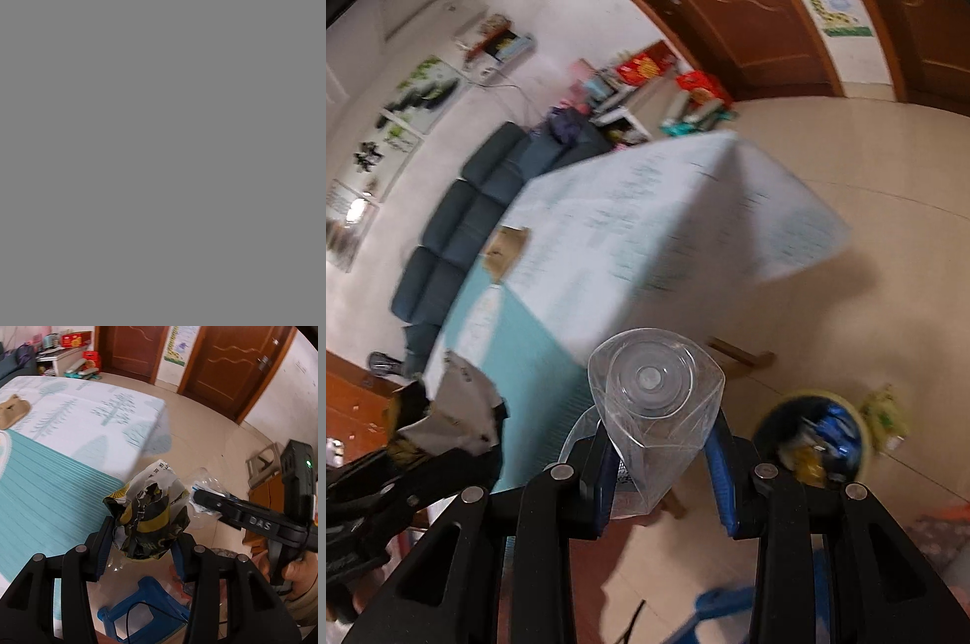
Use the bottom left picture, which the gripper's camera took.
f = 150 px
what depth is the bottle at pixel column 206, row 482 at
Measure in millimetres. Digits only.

196

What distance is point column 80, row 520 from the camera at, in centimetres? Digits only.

17.8

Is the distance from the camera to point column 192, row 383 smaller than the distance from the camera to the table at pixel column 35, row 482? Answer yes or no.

No

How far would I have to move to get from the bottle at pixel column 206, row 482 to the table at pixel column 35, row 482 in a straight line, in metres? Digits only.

0.257

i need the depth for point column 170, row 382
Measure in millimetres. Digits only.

1588

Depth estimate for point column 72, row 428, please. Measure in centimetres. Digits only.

23.8

